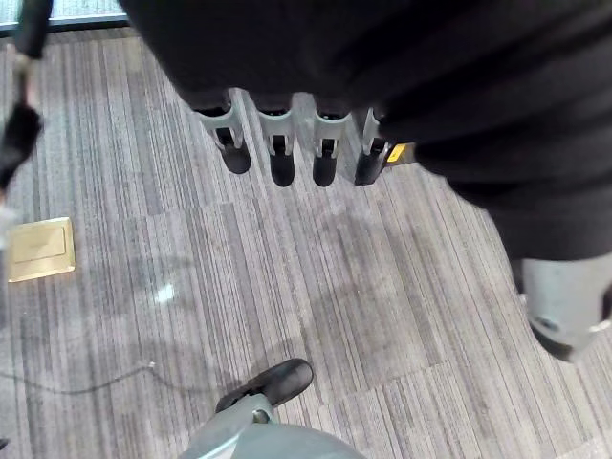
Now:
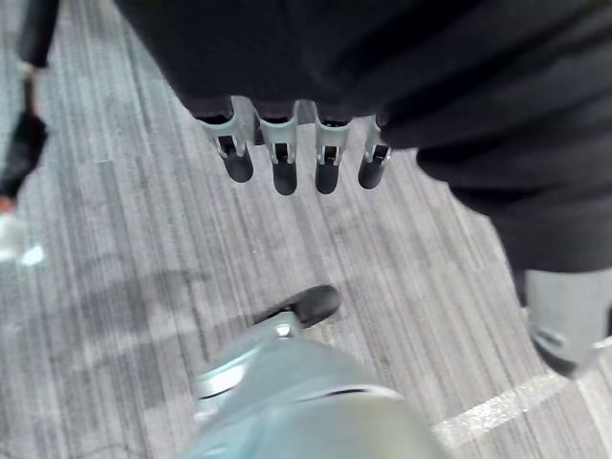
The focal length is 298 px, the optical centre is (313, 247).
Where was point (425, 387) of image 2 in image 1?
[522, 433]
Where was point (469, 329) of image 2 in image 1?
[561, 376]
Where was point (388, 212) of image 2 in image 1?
[482, 257]
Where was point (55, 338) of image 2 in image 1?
[191, 372]
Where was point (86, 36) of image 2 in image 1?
hidden
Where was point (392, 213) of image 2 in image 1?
[485, 258]
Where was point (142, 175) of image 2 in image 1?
[260, 218]
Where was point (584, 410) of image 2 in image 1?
out of view
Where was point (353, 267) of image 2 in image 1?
[451, 311]
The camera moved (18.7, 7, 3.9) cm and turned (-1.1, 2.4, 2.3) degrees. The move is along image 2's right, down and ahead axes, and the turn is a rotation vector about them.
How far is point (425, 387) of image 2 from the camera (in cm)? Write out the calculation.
In image 1: (522, 433)
Lens distortion: small
With the camera's turn undone = (522, 433) rotated by (1.1, -2.4, -2.3) degrees = (509, 412)
Shift in x = 509 - 425 = 84 px
Pixels from centre = 509 - 313 = 196 px
Depth = (focal length * move right - pixels from centre * move ahead) / shift = (298 * 18.7 - 196 * 3.9) / 84 = (5572.6 - 764.4) / 84 = 4808.2 / 84 = 57.2 cm
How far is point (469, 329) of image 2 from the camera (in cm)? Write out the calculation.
In image 1: (561, 376)
Lens distortion: small
With the camera's turn undone = (561, 376) rotated by (1.1, -2.4, -2.3) degrees = (543, 356)
Shift in x = 543 - 469 = 74 px
Pixels from centre = 543 - 313 = 230 px
Depth = (focal length * move right - pixels from centre * move ahead) / shift = (298 * 18.7 - 230 * 3.9) / 74 = (5572.6 - 897) / 74 = 4675.6 / 74 = 63.2 cm
